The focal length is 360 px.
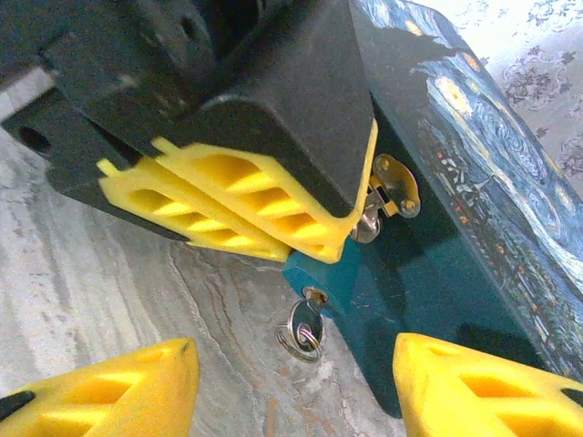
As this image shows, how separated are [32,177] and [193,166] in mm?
92

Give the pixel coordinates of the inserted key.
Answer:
(303, 326)

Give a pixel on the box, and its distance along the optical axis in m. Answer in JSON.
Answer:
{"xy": [474, 146], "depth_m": 0.139}

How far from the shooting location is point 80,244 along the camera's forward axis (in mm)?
117

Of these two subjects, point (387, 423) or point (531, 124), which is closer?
point (387, 423)

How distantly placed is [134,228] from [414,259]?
0.099 metres

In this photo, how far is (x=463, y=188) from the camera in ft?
0.385

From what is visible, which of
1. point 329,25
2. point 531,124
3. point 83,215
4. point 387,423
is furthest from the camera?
point 531,124

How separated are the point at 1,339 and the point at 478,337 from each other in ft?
0.451

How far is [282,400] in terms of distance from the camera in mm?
130

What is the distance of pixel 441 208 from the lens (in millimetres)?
105

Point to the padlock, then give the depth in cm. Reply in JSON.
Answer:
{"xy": [321, 269], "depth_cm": 10.1}

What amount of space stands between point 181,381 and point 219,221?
3.8cm

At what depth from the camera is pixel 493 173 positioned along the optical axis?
0.137 m

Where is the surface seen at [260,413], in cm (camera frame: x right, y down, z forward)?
(-1.1, 6.8, 12.3)

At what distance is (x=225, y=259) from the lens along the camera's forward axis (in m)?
0.143

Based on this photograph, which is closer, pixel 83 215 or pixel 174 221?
pixel 174 221

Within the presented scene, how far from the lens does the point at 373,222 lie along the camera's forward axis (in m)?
0.117

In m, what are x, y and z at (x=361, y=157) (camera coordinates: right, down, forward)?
(0.015, -0.013, 0.077)

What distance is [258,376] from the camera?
129 mm
